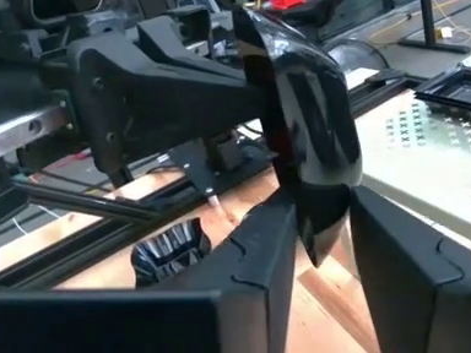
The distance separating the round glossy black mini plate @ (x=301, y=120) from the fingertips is 24 millimeters.
